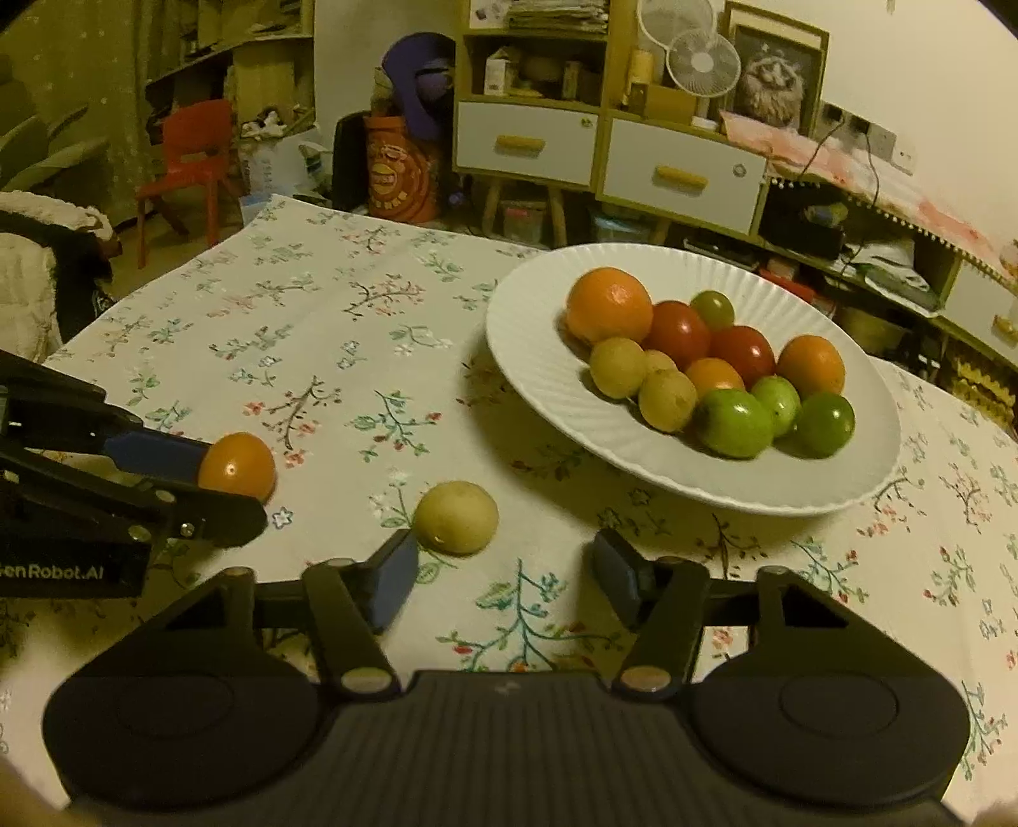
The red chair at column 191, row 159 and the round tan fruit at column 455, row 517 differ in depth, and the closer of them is the round tan fruit.
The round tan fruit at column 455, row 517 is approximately 2.8cm in width.
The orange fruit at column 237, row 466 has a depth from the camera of 15.3cm.
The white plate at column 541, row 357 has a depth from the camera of 19.8cm.
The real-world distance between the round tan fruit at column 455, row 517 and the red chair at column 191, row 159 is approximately 175.0cm.
